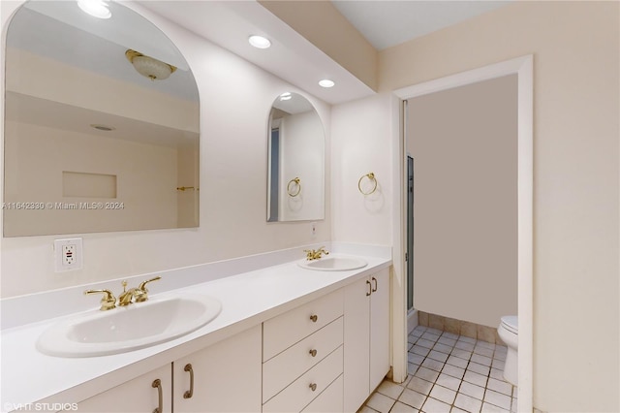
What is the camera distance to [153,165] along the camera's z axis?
1.23 meters

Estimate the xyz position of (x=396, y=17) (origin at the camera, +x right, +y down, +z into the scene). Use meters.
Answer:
(0.56, -1.21, 1.75)

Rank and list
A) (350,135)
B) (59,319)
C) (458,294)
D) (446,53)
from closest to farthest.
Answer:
(59,319) < (446,53) < (350,135) < (458,294)

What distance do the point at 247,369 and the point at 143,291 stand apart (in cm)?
52

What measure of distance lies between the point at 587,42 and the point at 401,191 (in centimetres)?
122

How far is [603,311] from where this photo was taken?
138cm

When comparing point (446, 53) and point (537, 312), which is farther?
point (446, 53)

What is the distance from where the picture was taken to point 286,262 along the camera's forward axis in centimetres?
186

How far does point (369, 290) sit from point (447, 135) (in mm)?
1934

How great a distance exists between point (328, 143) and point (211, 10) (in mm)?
1317

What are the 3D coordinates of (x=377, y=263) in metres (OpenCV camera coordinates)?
(0.46, 0.39, 1.88)

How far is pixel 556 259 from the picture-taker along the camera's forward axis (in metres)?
1.48

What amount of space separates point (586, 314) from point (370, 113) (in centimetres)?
176

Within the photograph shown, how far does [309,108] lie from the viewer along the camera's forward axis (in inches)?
83.0

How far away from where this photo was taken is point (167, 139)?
50.4 inches

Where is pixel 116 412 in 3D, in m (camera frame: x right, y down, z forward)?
(-0.47, 0.50, 0.66)

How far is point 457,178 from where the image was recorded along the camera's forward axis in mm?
2734

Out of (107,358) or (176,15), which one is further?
(176,15)

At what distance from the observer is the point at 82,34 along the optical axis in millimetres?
1036

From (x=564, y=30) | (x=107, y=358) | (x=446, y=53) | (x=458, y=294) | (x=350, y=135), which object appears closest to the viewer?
(x=107, y=358)

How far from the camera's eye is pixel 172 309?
1116mm

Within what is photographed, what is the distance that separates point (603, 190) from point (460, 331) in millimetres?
1867

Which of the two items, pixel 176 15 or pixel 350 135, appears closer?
pixel 176 15
